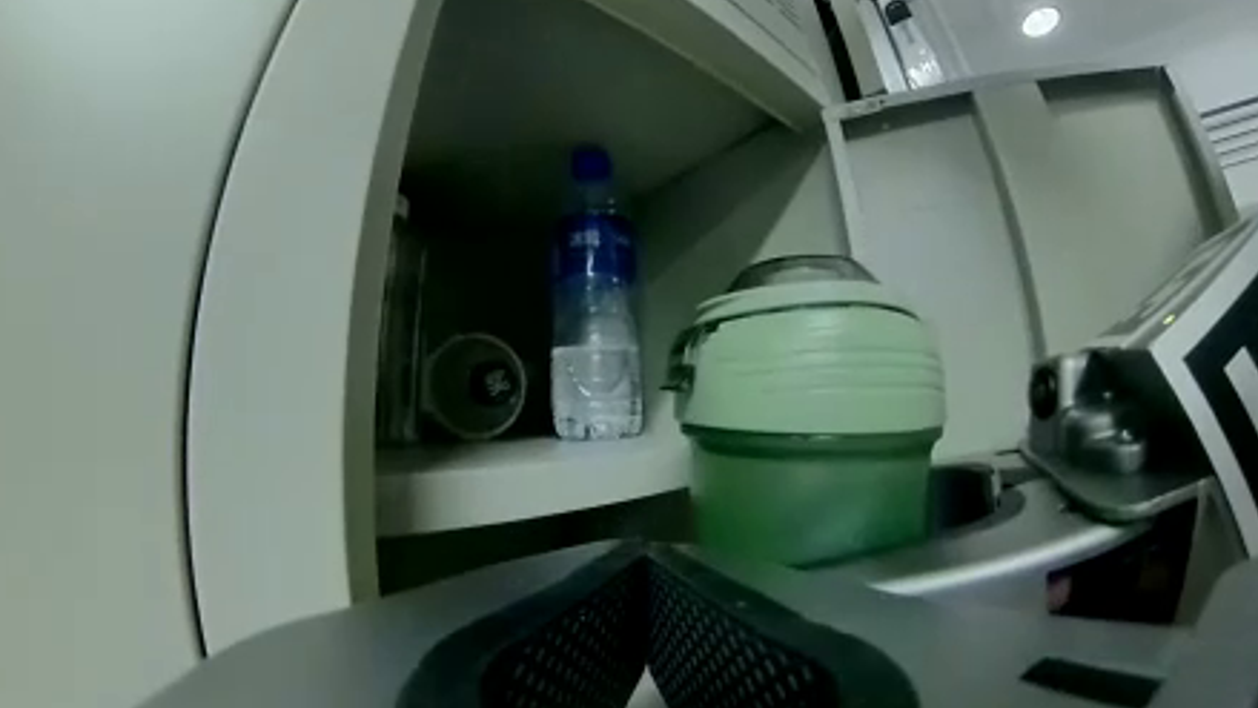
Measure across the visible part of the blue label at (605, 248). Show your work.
Real span ≈ 5.6 cm
Opposite edges: (557, 247), (634, 250)
Apparent span = √((634 − 557)² + (250 − 247)²) = 77 px
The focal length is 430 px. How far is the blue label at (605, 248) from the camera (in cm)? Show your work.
Distance from the camera = focal length × real span / apparent span = 430 × 5.6 / 77 = 31.3 cm
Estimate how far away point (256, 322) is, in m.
0.06
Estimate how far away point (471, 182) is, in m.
0.36
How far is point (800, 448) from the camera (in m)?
0.10
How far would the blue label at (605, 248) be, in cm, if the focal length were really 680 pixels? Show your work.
Distance from the camera = focal length × real span / apparent span = 680 × 5.6 / 77 = 49.5 cm
